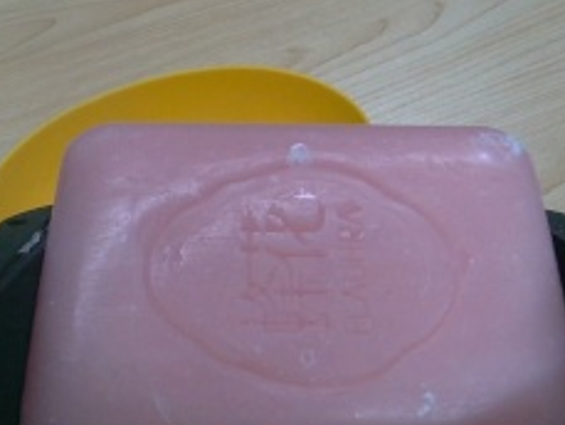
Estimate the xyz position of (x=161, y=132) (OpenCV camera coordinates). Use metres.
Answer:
(-0.019, -0.013, 0.084)

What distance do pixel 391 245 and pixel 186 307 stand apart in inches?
1.20

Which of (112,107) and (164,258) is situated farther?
(112,107)

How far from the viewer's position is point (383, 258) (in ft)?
0.255

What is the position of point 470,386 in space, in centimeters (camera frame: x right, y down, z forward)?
(2.5, 2.3, 7.3)

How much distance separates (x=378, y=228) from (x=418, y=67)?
204 mm

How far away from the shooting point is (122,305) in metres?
0.073

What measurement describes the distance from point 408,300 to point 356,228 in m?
0.012

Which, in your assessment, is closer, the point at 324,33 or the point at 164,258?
the point at 164,258

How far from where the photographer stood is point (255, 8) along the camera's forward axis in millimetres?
268

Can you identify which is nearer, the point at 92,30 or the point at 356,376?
the point at 356,376

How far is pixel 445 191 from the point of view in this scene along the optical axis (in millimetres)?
83

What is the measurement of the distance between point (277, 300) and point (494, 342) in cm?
3.0

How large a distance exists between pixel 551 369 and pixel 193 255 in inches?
2.02

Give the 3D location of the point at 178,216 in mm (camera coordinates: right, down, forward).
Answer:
(-15, 1, 77)

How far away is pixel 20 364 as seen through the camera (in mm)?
71

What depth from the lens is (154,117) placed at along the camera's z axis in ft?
0.593

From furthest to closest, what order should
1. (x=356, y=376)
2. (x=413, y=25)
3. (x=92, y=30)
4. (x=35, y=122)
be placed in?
(x=413, y=25) → (x=92, y=30) → (x=35, y=122) → (x=356, y=376)

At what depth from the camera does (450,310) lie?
7.7cm

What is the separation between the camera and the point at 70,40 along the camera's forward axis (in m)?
0.247

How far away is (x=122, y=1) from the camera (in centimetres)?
26.0

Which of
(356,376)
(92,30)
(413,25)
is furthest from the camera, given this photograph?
(413,25)
